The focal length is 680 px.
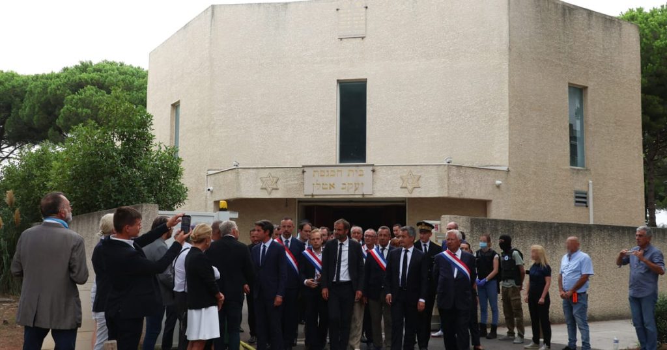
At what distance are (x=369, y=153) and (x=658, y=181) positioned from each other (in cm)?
2087

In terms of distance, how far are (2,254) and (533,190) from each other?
1388 cm

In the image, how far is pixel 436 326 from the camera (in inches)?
527

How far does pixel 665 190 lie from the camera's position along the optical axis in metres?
33.5

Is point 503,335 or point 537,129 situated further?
point 537,129

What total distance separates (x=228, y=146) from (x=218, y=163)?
61 centimetres

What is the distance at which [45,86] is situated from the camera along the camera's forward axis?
37.6 meters

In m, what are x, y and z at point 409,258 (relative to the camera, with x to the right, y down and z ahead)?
(1.16, 1.28, 10.41)

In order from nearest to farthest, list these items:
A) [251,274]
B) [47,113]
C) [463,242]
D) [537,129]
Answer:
[251,274], [463,242], [537,129], [47,113]

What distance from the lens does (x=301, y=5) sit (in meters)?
19.8

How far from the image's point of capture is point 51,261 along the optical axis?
21.3 ft

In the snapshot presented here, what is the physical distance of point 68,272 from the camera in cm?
652

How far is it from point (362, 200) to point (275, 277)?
31.5 ft

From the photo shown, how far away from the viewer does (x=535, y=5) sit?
62.7ft

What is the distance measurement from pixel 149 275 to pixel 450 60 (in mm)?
13665

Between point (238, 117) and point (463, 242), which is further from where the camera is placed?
point (238, 117)

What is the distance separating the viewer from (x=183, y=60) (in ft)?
71.6

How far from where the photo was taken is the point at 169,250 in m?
6.78

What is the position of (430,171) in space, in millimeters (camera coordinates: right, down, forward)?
(2506, -93, 17625)

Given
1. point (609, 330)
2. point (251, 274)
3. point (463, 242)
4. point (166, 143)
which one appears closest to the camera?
point (251, 274)

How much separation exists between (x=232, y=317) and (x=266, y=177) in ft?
32.4

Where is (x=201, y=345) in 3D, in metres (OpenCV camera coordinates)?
(-1.58, 2.05, 8.16)

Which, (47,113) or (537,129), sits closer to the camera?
(537,129)
